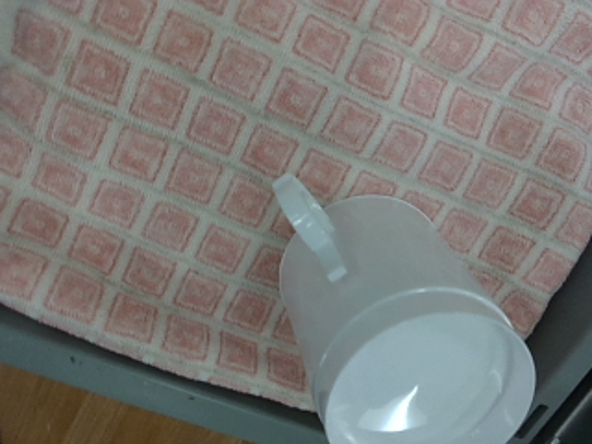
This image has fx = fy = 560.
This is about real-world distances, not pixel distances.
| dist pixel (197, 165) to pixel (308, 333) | 79 mm. |
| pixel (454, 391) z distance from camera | 177 mm. |
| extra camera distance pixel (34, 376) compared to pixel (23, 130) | 148 mm. |
